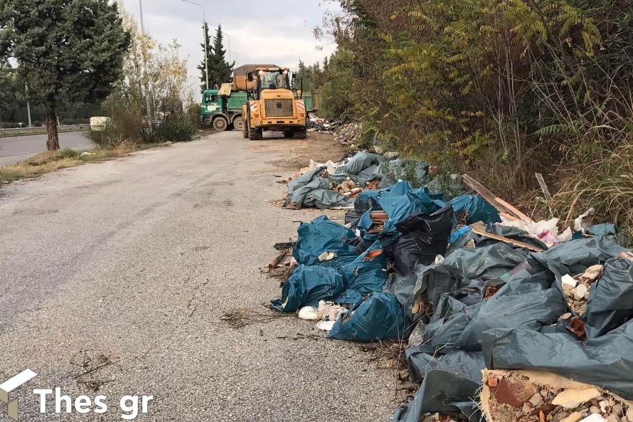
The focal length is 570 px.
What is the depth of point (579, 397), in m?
2.287
